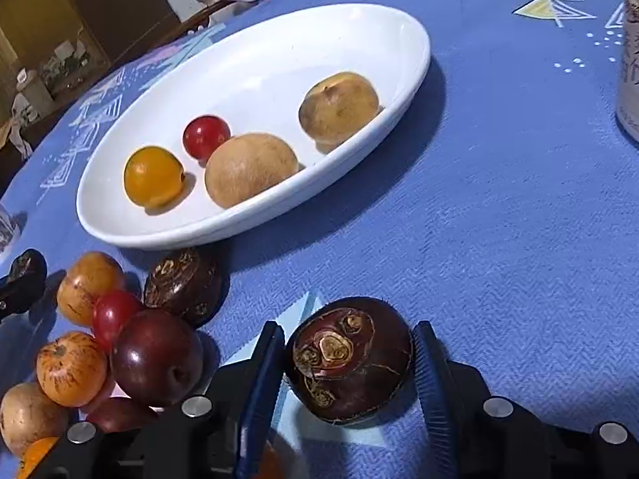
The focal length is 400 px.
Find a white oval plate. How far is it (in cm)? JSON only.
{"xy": [251, 78], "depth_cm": 31.2}
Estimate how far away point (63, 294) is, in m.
0.17
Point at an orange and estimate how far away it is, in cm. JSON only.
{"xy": [155, 178], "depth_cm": 20.4}
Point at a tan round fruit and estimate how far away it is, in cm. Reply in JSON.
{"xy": [251, 163], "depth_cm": 17.3}
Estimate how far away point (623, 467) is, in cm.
5.2
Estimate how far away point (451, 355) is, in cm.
13.1
